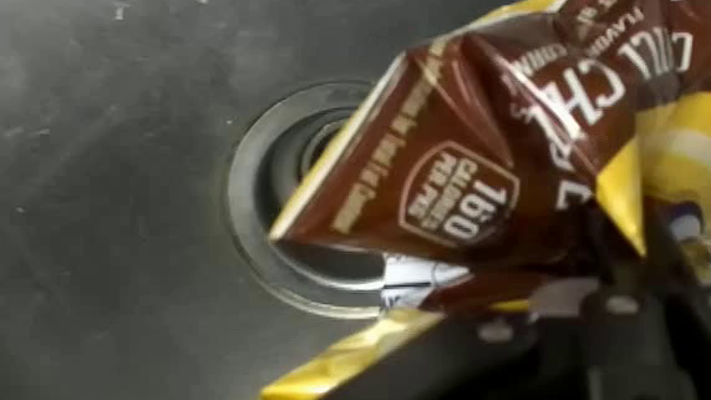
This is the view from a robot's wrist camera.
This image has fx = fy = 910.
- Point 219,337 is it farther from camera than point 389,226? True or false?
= true
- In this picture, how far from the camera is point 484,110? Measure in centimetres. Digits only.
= 14.7
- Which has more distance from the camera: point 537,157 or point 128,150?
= point 128,150
